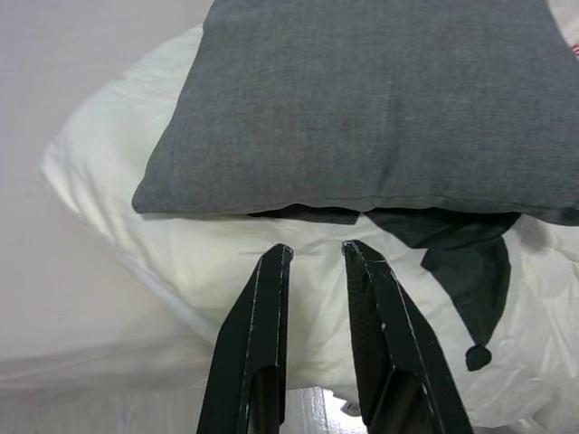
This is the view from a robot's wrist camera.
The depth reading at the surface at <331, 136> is 8.0 inches.
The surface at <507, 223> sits 10.3 inches from the camera.
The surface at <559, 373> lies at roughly 10.5 inches from the camera.
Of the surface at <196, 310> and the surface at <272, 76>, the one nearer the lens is the surface at <272, 76>.
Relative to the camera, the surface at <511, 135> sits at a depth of 7.5 inches.
